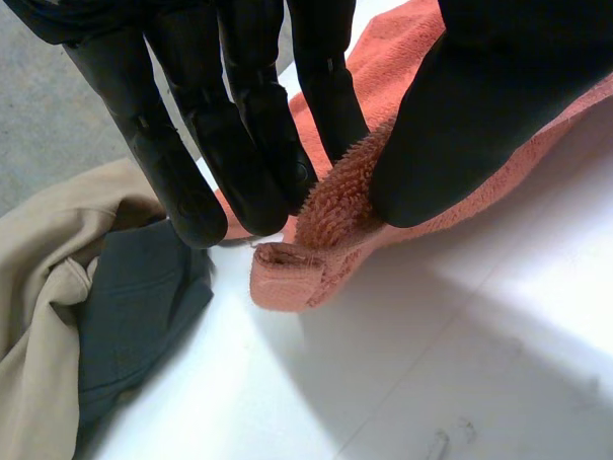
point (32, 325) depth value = 22 cm
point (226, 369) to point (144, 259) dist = 9 cm
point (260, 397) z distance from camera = 20 cm
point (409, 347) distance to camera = 17 cm
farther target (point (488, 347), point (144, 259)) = Point (144, 259)
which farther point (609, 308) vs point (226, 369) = Point (226, 369)
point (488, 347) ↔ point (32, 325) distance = 23 cm
